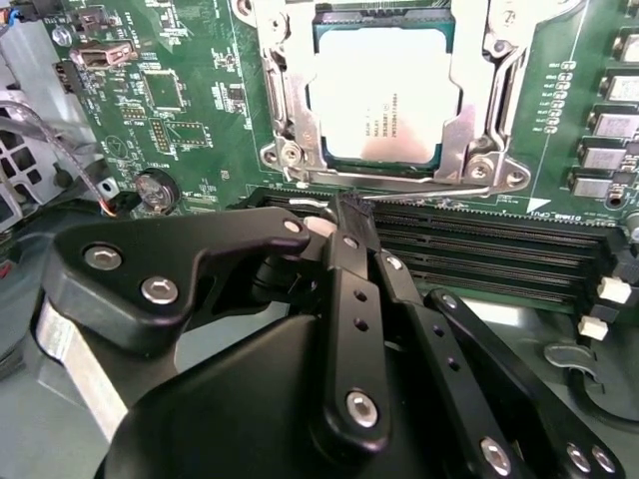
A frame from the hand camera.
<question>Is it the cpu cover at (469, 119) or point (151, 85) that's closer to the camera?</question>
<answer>The cpu cover at (469, 119)</answer>
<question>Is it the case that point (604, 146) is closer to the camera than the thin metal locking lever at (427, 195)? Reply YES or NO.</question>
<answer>YES</answer>
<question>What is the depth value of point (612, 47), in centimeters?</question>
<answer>10.6 centimeters</answer>
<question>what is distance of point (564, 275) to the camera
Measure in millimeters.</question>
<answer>150 millimeters</answer>
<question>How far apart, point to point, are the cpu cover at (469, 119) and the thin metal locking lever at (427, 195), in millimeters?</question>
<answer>33 millimeters</answer>
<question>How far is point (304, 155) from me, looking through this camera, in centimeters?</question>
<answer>15.3 centimeters</answer>
